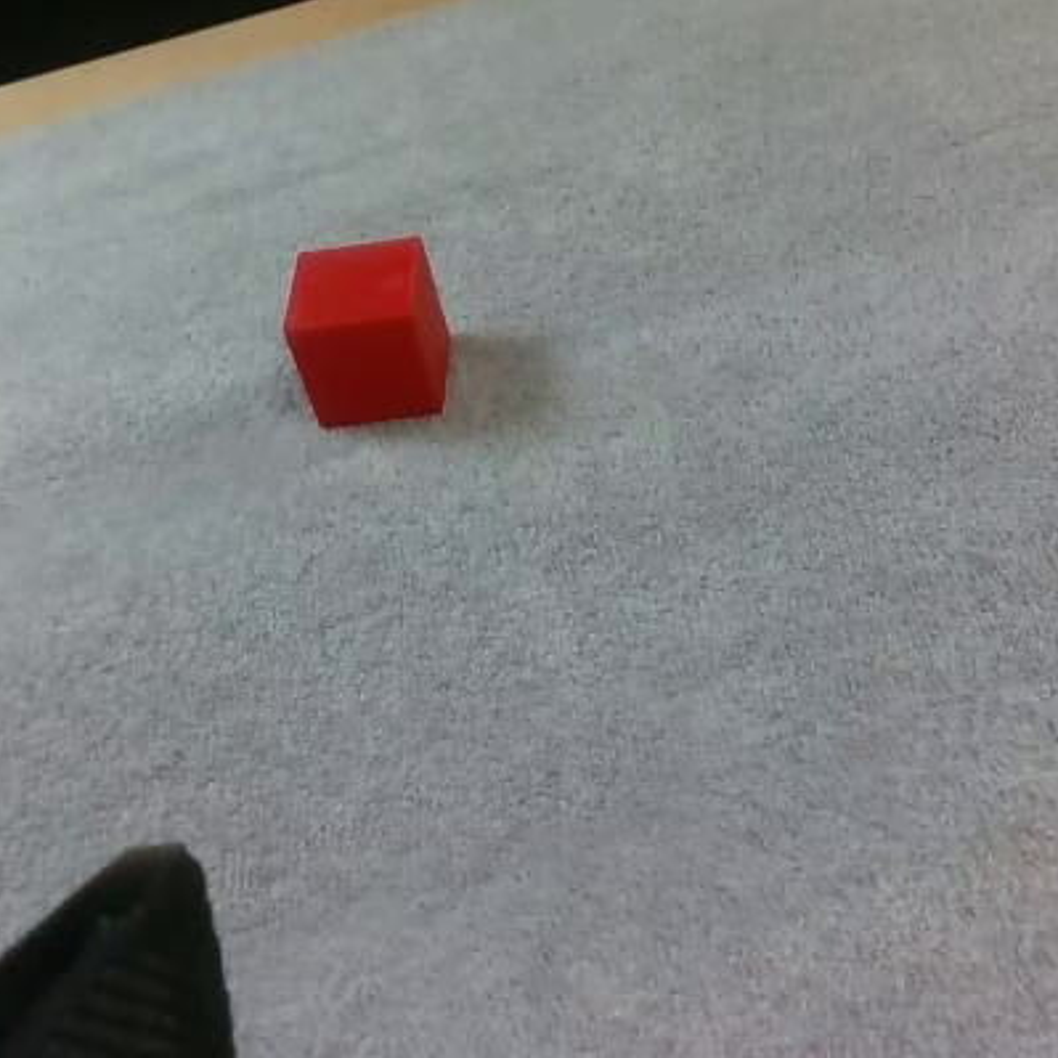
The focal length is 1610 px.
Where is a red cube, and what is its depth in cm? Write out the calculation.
Pixel: (367, 327)
Endpoints: (354, 244), (381, 422)
Apparent span = sqrt((381 - 354)**2 + (422 - 244)**2) = 180 px
True span ~ 5.3 cm
Depth = focal length * true span / apparent span = 1610 * 5.3 / 180 = 47.4 cm
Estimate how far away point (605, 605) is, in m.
0.414
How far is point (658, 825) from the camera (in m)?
0.364
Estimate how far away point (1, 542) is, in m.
0.469
